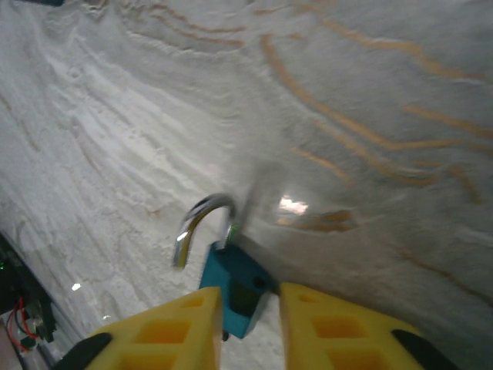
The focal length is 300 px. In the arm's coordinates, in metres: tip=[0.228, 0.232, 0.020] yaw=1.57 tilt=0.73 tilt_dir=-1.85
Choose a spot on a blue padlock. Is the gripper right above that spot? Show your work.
Blue padlock: pixel (233, 287)
Spot straight below the gripper: (250, 299)
Error right in the picture ~ -0.004 m
Error up in the picture ~ 0.004 m
Picture right, in the arm's axes = (cos(yaw), sin(yaw)) = (cos(1.57), sin(1.57)) = (0.001, 1.000)
Picture up, in the arm's axes = (-sin(yaw), cos(yaw)) = (-1.000, 0.001)
Move = error right * picture right + error up * picture up = -0.004 * (0.001, 1.000) + 0.004 * (-1.000, 0.001) = (-0.004, -0.004) m
Goal = tip + move = (0.228, 0.232) + (-0.004, -0.004) = (0.224, 0.228) m
Length of the move = sqrt((-0.004)**2 + (-0.004)**2) = 0.006 m
Lined up (within 0.02 m)? 0.006 < 0.02, so yes
